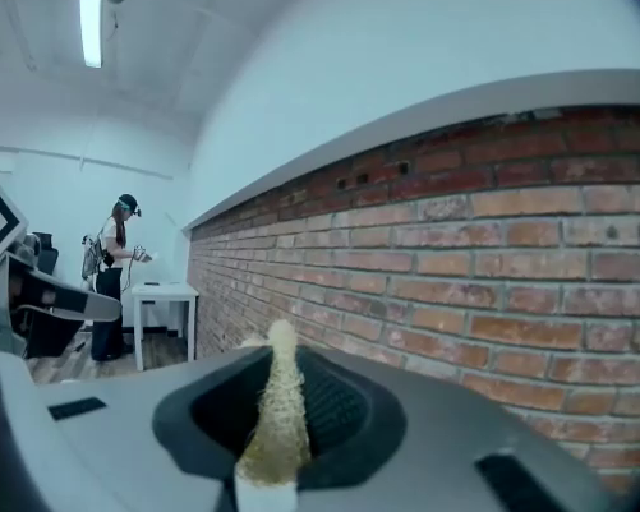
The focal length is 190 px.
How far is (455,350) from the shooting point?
13.53 inches

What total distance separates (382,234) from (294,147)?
35.9cm

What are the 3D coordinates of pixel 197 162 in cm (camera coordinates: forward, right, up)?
(167.2, -127.9, 100.9)

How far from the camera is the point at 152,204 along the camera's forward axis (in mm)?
1782

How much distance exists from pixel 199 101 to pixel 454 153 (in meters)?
2.844

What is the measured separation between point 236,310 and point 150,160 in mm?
2371

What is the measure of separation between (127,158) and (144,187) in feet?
1.495

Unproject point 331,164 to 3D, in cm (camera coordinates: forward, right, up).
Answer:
(61.5, 4.5, 30.7)

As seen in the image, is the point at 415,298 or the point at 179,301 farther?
the point at 179,301

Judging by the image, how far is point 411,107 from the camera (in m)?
0.310

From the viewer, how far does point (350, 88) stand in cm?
40.0

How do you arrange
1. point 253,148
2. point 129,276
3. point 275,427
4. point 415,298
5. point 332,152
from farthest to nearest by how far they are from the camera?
point 129,276, point 253,148, point 332,152, point 415,298, point 275,427

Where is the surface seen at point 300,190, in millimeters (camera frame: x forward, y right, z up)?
(713, -69, 249)

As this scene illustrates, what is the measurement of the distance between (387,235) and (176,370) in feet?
1.591

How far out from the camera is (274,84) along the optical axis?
2.244 feet

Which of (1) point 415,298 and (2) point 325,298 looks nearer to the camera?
(1) point 415,298

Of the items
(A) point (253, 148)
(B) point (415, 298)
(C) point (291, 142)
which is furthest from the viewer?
(A) point (253, 148)

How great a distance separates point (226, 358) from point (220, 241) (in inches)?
53.24

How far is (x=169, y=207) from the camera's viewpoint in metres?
1.924

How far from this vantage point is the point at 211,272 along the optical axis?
1335mm

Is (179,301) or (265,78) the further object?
(179,301)

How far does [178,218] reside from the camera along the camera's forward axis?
200.3 centimetres

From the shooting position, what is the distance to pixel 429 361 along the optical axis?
0.372 m
